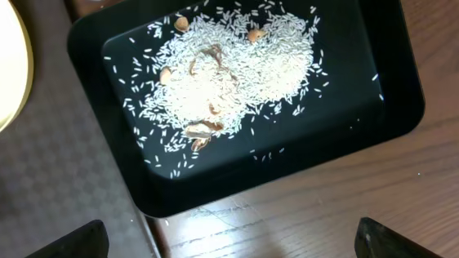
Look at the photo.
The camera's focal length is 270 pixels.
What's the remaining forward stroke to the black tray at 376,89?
18.9 centimeters
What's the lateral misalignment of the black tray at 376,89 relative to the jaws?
14.7 centimeters to the right
